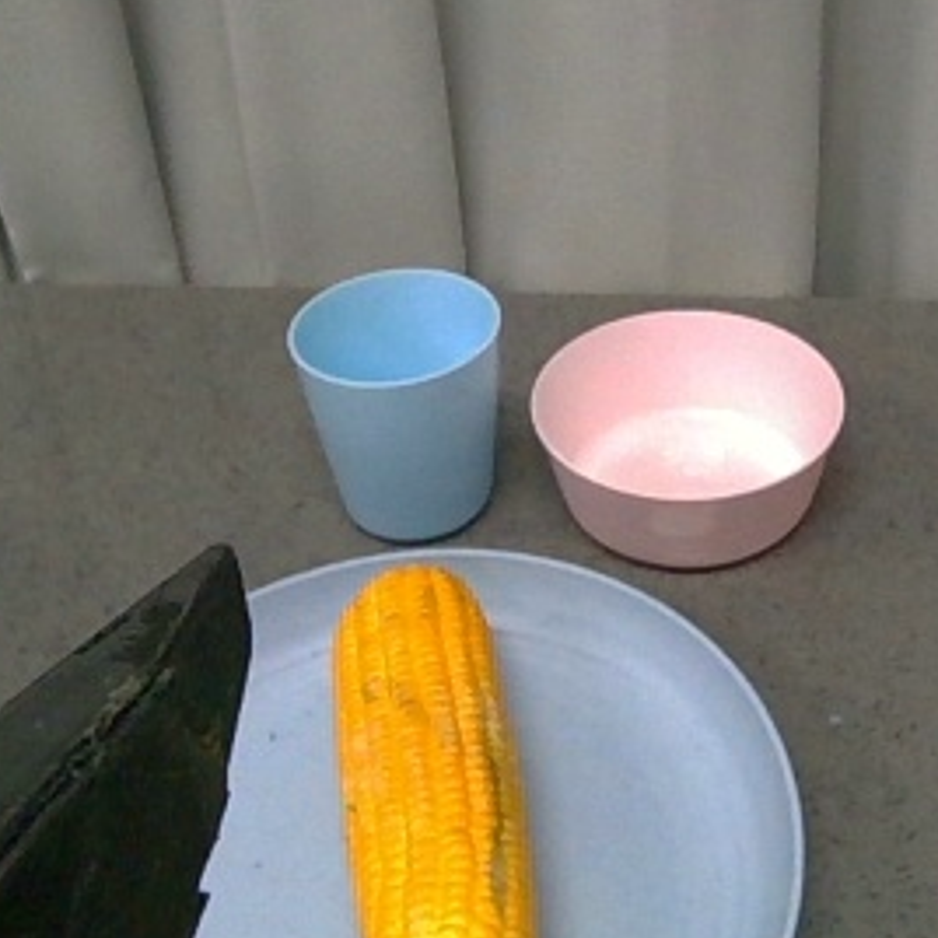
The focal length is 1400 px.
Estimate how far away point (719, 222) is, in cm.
66.2
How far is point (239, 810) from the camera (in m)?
0.420
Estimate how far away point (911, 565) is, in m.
0.518
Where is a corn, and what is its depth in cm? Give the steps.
Location: (432, 761)
Edge pixels: (346, 836), (523, 814)
Apparent size = √((523 − 346)² + (836 − 814)²) = 178 px
Physical size ≈ 4.8 cm
Distance = focal length × physical size ÷ apparent size = 1400 × 4.8 ÷ 178 = 37.8 cm
